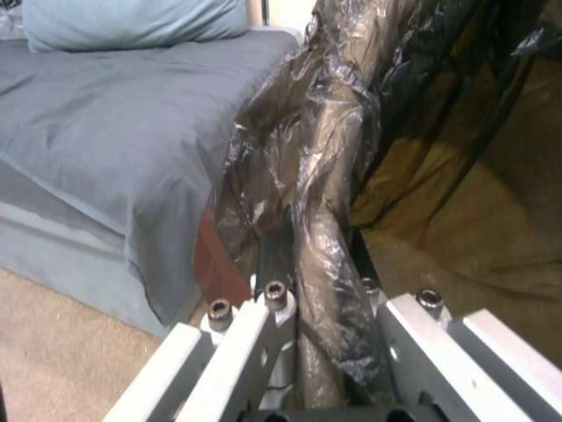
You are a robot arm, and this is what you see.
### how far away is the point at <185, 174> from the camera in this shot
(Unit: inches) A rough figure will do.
~16 in

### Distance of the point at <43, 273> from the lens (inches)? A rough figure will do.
~25 in

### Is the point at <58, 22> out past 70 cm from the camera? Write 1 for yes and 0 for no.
1

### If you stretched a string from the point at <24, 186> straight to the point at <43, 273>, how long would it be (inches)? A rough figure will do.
~11 in

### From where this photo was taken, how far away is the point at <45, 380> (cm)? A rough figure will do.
~53 cm

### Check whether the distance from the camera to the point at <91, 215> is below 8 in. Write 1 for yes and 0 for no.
0

